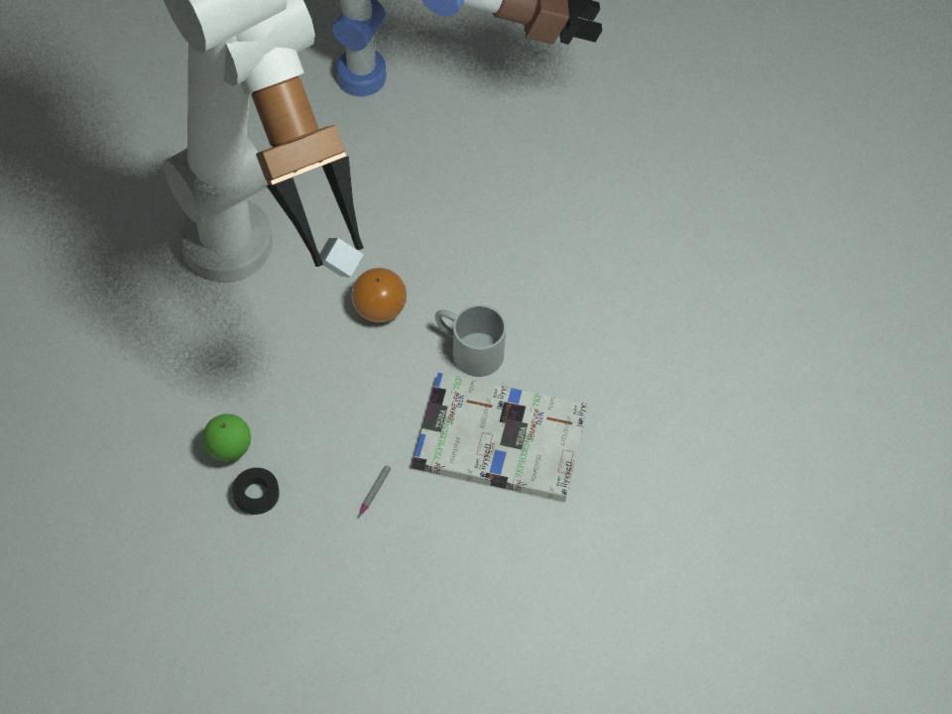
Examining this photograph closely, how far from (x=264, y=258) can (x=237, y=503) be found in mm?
395

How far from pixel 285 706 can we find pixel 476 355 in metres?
0.549

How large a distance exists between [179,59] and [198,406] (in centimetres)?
62.8

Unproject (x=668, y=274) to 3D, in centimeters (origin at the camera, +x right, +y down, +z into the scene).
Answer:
(28.3, -12.2, 265.6)

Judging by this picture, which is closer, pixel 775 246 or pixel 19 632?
pixel 19 632

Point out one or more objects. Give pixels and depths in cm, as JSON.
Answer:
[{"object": "block", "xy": [340, 257], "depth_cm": 220.7}, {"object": "pen", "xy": [375, 489], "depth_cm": 245.4}]

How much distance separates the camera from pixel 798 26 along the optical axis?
2.907m

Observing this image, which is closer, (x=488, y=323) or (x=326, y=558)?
(x=326, y=558)

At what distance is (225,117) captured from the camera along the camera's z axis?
2280 millimetres

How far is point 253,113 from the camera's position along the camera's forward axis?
109.87 inches

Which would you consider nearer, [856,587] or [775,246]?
[856,587]

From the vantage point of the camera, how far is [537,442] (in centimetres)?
248.7

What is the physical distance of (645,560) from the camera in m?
2.420

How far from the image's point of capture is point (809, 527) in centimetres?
245.1

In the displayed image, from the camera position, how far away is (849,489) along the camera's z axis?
2482 mm

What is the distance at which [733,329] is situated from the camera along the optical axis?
2610 millimetres

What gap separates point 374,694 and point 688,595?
1.427ft

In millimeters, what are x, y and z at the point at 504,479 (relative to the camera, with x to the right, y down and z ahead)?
(38, 166, 2457)
